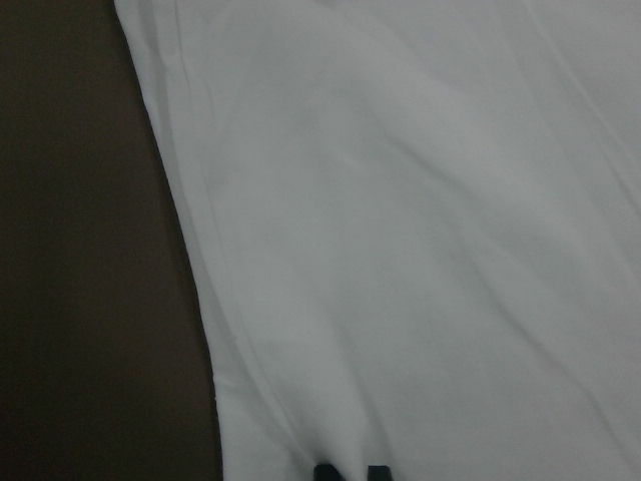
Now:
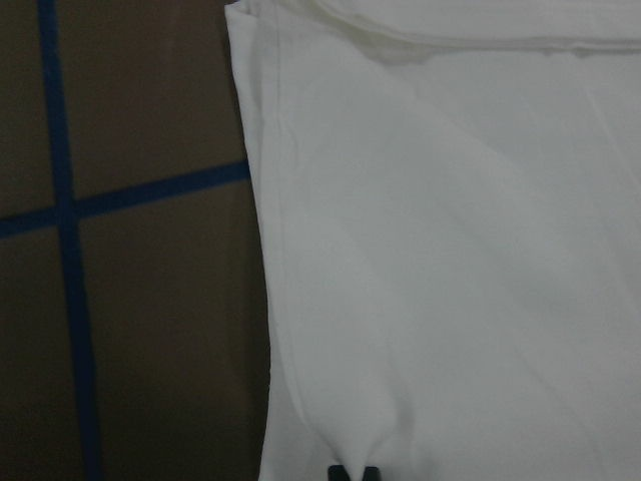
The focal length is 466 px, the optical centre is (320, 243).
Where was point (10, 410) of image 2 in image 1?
out of view
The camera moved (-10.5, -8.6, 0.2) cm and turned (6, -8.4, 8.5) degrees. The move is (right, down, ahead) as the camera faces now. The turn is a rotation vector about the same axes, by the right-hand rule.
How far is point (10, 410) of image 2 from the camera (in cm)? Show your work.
Same point in image 1: out of view, so can't triangulate
Estimated depth ≈ 21.6 cm
